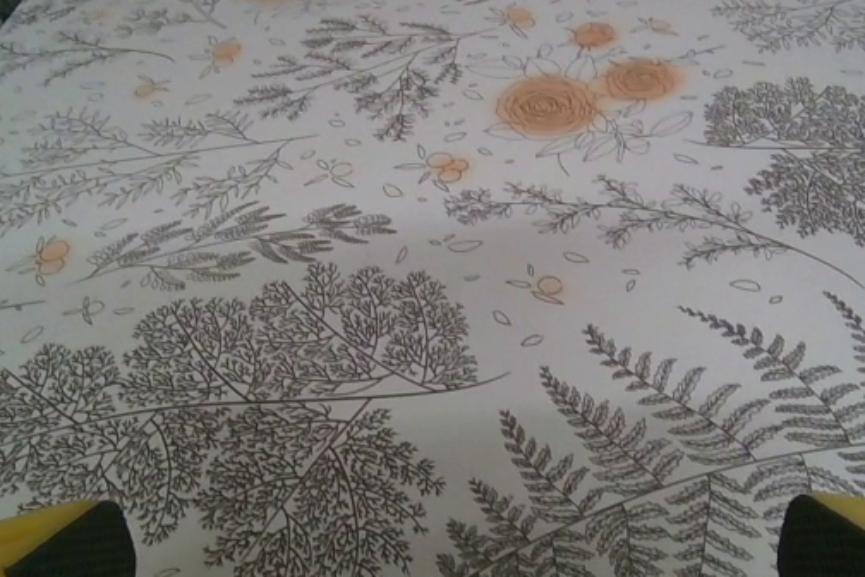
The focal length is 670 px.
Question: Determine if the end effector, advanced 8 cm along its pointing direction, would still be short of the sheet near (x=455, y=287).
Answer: yes

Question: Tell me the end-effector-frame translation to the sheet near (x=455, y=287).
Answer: right: 0.3 cm; down: 2.2 cm; forward: 12.2 cm

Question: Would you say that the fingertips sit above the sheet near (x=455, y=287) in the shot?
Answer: no

